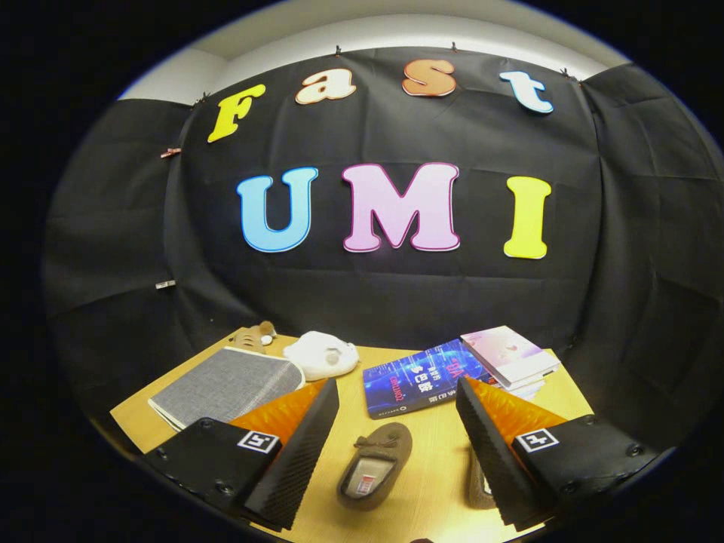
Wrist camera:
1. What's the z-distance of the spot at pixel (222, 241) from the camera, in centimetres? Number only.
91
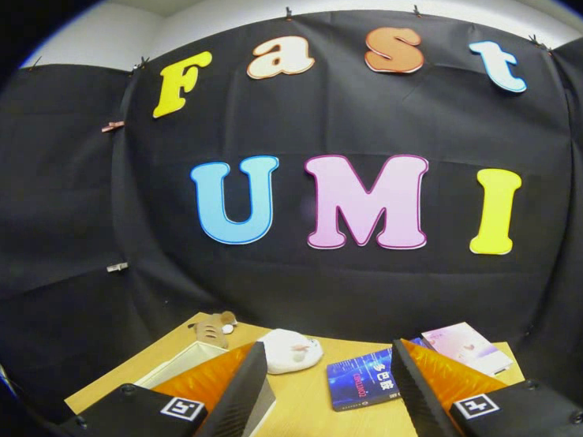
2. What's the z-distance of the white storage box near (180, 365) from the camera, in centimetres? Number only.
49
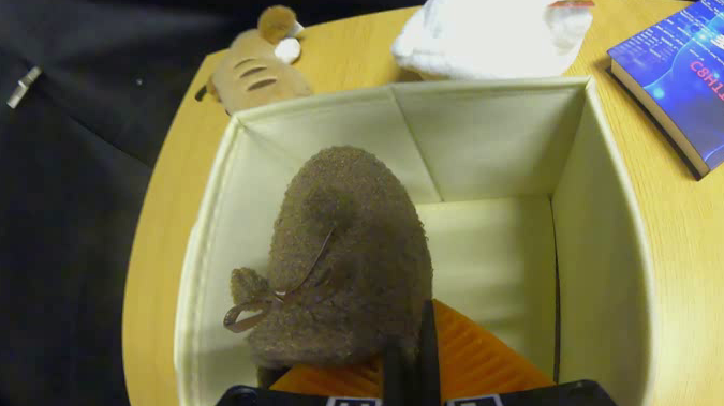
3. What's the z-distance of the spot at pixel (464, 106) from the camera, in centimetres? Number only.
18
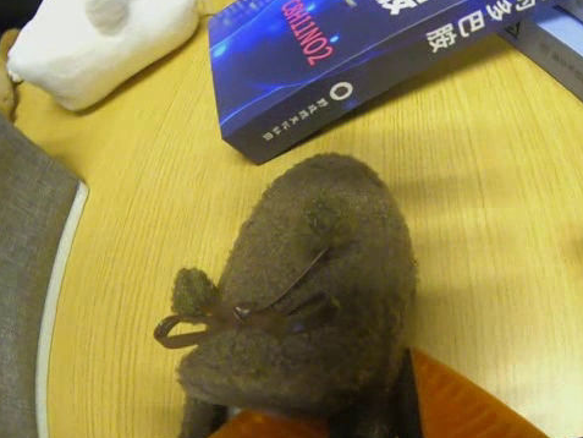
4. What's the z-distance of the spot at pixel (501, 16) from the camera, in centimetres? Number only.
18
